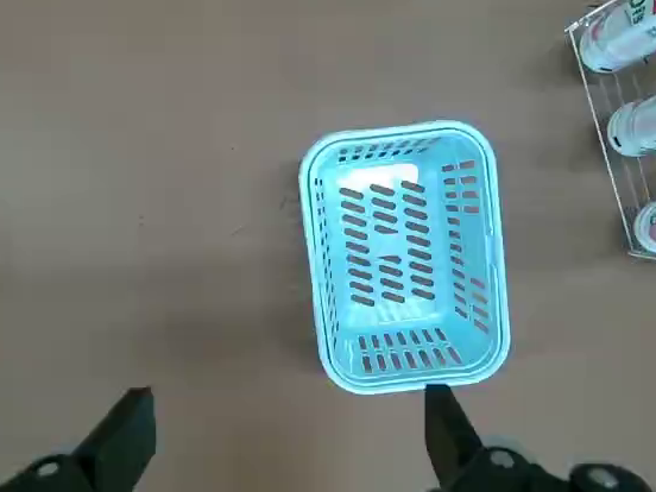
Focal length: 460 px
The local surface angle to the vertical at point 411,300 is 88°.
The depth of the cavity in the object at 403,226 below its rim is 6 inches.
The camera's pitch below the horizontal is 84°.
